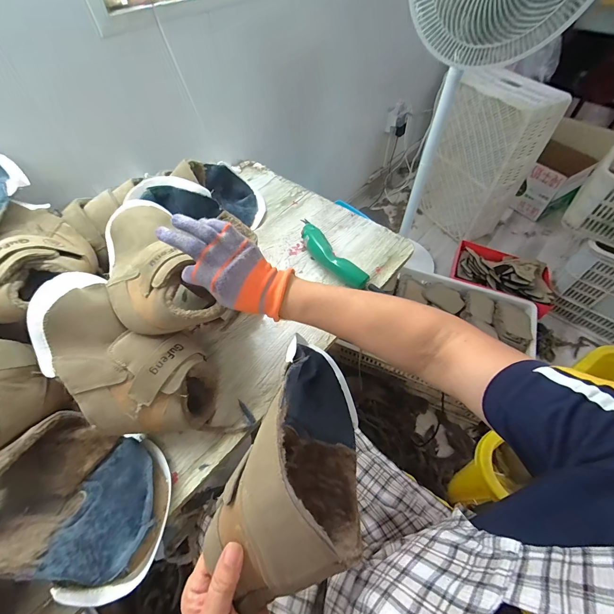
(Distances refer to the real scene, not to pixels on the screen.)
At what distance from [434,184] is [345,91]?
61.8 cm

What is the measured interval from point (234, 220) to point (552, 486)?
0.595 m

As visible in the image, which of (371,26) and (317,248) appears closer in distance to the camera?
(317,248)

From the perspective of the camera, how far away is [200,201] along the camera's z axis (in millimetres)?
592

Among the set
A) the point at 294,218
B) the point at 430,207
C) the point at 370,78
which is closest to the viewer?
the point at 294,218

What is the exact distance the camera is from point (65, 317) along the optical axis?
0.414m

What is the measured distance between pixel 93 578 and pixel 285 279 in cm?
39.8

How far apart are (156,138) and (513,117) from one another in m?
1.157

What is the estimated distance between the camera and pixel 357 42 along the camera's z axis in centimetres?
112.6

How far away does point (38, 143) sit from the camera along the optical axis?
1.976 ft

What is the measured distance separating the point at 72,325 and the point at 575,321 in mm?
1587

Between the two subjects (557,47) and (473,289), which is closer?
(473,289)

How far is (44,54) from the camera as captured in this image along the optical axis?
1.821ft

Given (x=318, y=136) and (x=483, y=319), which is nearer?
(x=483, y=319)

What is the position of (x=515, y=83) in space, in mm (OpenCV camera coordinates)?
(822, -884, 1197)

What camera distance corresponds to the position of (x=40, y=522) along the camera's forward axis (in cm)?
36.8

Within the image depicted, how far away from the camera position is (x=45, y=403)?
0.440 meters

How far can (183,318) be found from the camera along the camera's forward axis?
1.278ft

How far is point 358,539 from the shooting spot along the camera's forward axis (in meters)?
0.315

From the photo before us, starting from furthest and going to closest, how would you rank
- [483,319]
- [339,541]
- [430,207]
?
[430,207] → [483,319] → [339,541]

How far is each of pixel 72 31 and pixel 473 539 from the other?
0.959 meters

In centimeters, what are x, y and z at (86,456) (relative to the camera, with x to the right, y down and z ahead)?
(-31.3, 21.3, 43.1)

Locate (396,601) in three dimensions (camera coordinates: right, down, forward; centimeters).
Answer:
(6.8, 22.3, 22.9)
